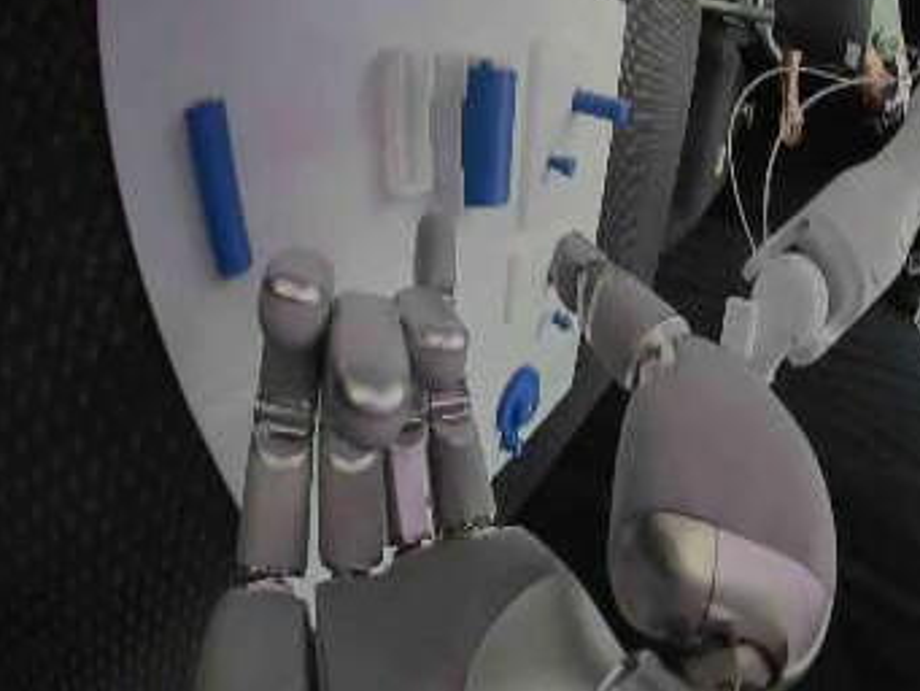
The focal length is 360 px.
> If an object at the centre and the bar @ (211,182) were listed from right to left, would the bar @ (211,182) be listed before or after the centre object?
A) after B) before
A
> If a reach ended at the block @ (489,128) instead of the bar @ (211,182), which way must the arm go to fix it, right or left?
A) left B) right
A
